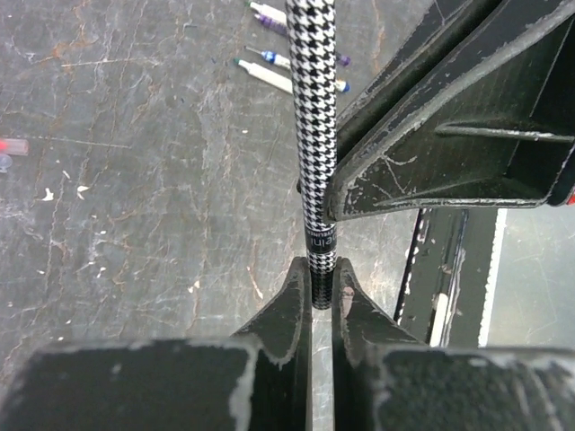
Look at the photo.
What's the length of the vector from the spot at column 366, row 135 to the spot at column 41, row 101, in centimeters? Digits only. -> 35.8
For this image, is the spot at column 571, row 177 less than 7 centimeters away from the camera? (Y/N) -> N.
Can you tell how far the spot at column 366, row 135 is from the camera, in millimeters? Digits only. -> 101
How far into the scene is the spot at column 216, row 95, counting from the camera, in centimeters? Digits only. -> 41.2
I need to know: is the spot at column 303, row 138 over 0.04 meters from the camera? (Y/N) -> Y.
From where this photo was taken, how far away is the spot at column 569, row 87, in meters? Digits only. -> 0.108
